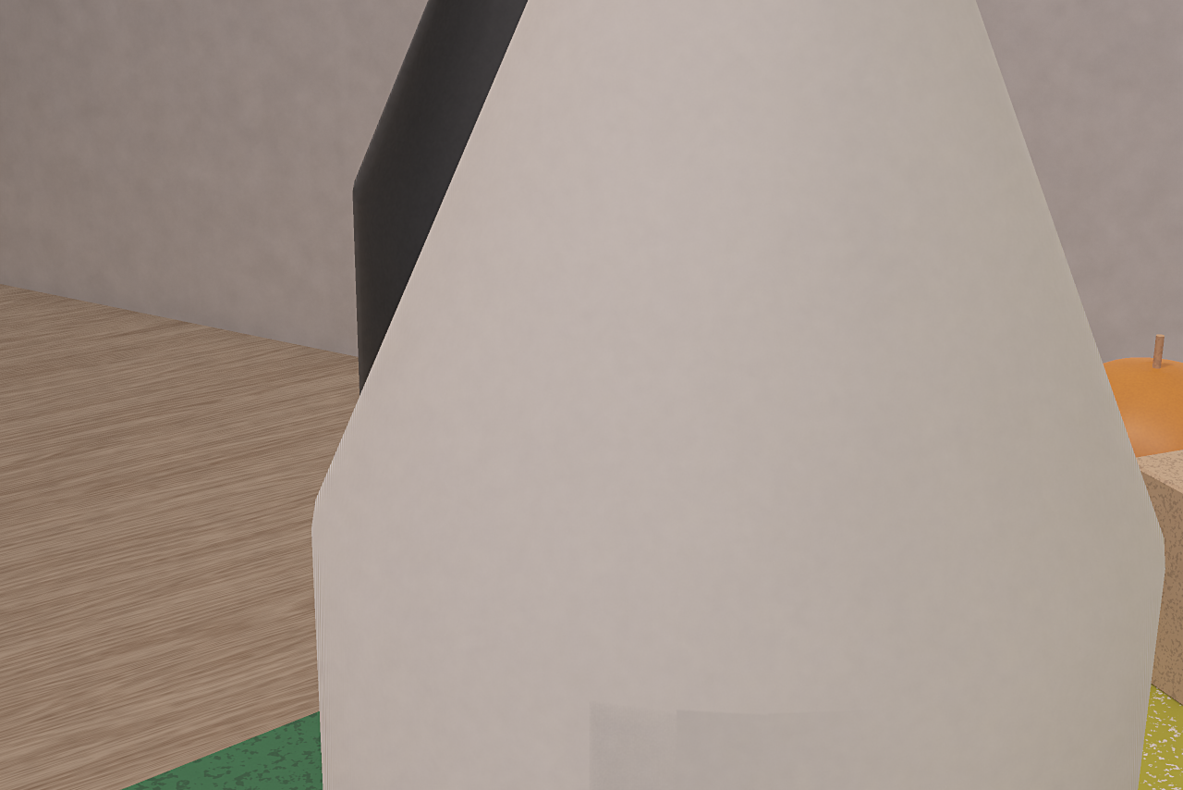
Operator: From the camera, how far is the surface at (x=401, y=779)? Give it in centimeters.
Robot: 15.0
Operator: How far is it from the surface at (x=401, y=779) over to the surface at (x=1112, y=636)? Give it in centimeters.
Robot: 5.8
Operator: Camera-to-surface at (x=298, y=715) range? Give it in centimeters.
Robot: 220.1
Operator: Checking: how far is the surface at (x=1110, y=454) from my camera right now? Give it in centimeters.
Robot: 15.2
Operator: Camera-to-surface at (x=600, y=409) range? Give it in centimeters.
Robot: 13.8
